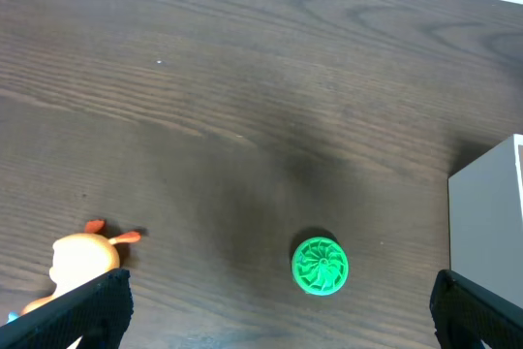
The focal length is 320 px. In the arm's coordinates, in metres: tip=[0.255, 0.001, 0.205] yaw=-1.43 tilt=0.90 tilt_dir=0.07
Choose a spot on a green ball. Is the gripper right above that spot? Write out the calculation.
Green ball: at (319, 258)
Going straight down, the gripper lands at: (253, 310)
Error right in the image ≈ 0.057 m
Error up in the image ≈ 0.044 m
Image right, in the arm's axes = (cos(yaw), sin(yaw)) = (cos(-1.43), sin(-1.43)) = (0.140, -0.990)
Image up, in the arm's axes = (-sin(yaw), cos(yaw)) = (0.990, 0.140)
Move = error right × image right + error up × image up = 0.057 × (0.140, -0.990) + 0.044 × (0.990, 0.140) = (0.052, -0.050) m
Target = tip + move = (0.255, 0.001) + (0.052, -0.050) = (0.307, -0.049) m
Length of the move = √(0.052² + (-0.050)²) = 0.072 m
Lined up (within 0.02 m)? 0.072 ≥ 0.02, so no
